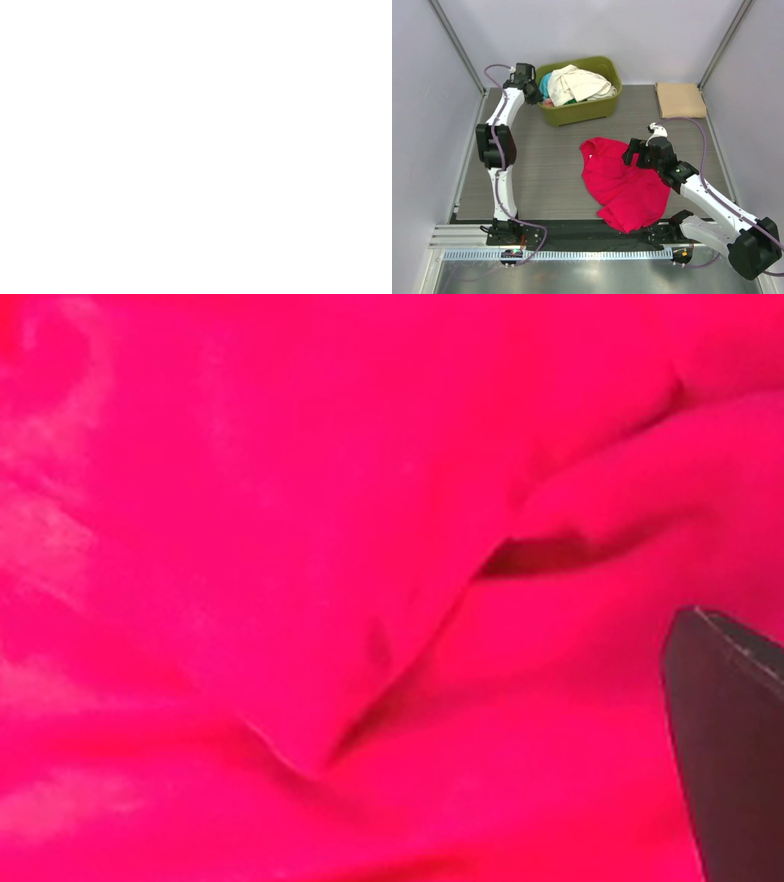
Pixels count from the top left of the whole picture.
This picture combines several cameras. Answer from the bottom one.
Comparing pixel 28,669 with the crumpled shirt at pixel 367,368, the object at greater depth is pixel 28,669.
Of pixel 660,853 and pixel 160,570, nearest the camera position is pixel 660,853.
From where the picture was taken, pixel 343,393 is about 26.2cm away.
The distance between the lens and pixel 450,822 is 24.7cm.
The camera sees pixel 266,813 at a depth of 26.4cm.
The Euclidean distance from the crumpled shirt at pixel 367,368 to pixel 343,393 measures 0.8cm.
